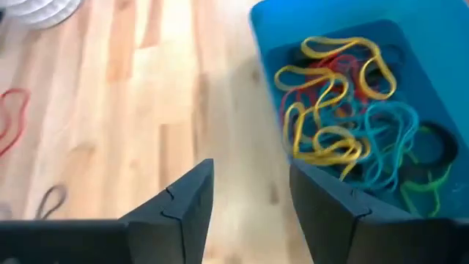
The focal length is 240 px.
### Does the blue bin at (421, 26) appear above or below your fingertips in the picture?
above

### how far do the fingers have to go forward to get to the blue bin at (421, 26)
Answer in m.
0.185 metres

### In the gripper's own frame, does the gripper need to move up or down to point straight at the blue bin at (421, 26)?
up

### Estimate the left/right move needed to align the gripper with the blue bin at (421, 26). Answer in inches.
right 7.6 inches

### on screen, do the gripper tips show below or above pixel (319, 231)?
above

